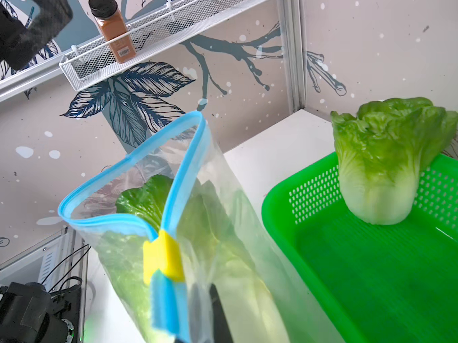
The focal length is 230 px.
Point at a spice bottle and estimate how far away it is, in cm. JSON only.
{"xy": [103, 5], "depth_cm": 36.4}
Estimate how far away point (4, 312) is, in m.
0.333
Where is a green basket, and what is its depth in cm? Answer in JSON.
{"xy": [416, 286], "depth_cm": 30.8}
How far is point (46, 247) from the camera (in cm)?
64.1
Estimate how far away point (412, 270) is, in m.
0.322
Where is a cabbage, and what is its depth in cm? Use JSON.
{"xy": [389, 141], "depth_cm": 29.5}
